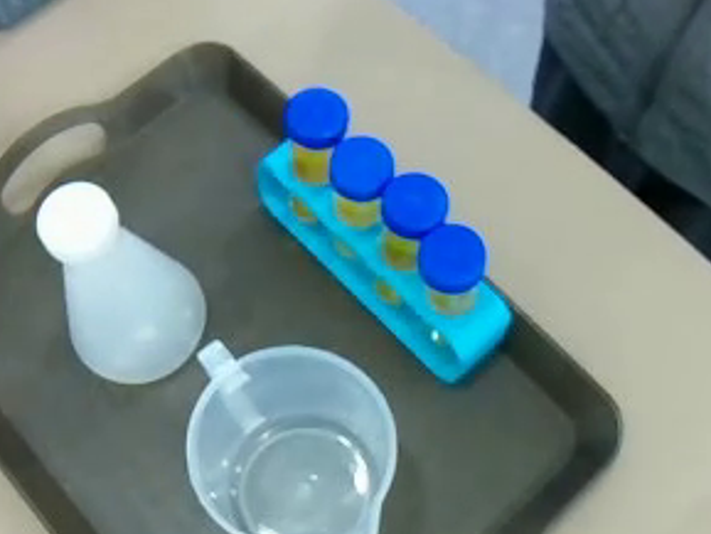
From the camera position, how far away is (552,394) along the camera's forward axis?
0.52 metres

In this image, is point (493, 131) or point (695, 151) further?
point (695, 151)

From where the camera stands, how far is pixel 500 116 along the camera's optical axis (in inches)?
24.06

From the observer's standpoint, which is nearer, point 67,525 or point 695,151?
point 67,525

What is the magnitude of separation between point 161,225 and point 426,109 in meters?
0.20

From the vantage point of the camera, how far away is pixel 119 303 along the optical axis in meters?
0.46

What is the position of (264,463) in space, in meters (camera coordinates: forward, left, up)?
(0.500, 0.052, -0.112)

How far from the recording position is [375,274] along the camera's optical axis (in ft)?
1.67

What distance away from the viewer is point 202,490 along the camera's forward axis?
0.39m

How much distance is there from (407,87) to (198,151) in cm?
15.2

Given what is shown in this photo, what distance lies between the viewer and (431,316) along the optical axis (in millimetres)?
478

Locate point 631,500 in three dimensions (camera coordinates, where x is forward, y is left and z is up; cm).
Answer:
(49.6, -16.3, -13.5)

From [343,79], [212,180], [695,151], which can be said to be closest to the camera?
[212,180]

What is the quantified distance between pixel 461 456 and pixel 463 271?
0.13 m

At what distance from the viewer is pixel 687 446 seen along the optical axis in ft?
1.67

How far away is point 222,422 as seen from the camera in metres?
0.43

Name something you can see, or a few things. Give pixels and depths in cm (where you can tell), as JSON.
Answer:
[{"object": "flask", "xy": [121, 303], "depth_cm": 45.8}, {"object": "beaker", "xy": [286, 451]}, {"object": "rack", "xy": [375, 267], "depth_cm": 49.4}]

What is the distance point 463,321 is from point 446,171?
0.15 m
